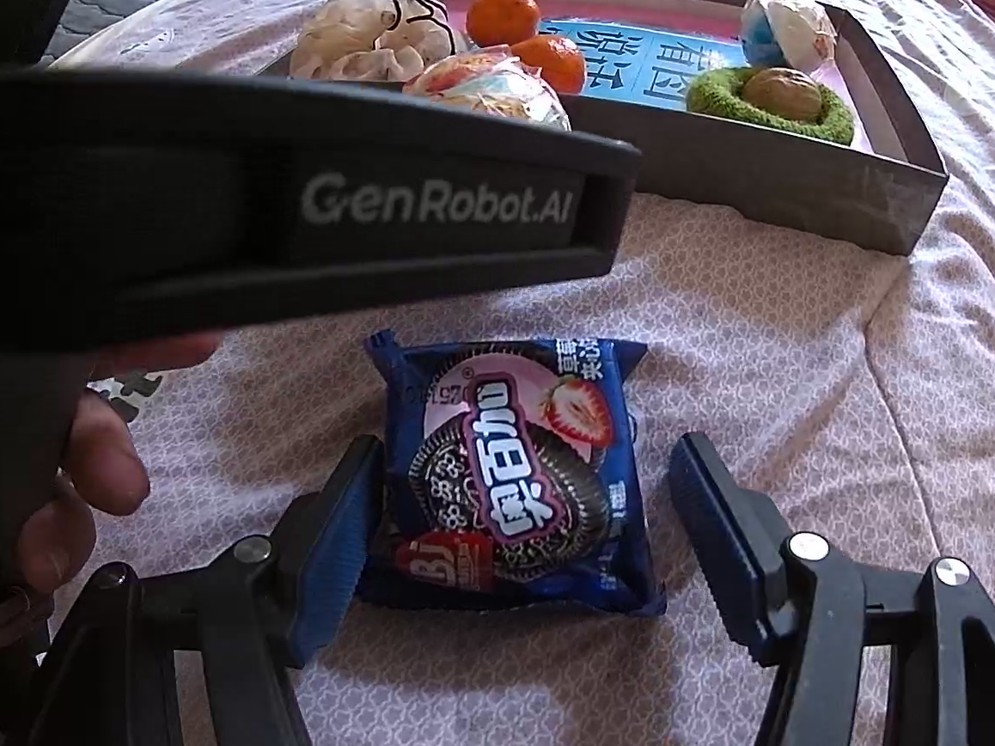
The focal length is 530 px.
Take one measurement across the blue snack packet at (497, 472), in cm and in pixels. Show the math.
Actual span ≈ 5.1 cm
Endpoints: (386, 468), (636, 477)
Apparent span = √((636 − 386)² + (477 − 468)²) = 250 px
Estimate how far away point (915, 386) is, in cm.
12.5
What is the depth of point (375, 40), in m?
0.22
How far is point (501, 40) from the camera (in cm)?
25.3
